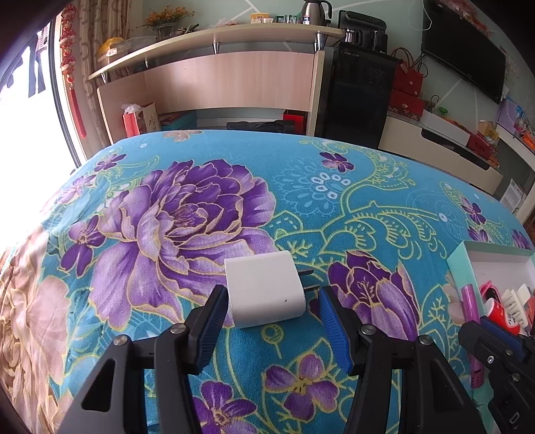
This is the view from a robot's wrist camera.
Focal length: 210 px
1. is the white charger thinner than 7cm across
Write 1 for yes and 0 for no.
1
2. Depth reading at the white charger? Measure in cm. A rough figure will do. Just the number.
11
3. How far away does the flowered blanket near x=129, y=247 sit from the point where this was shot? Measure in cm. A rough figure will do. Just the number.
15
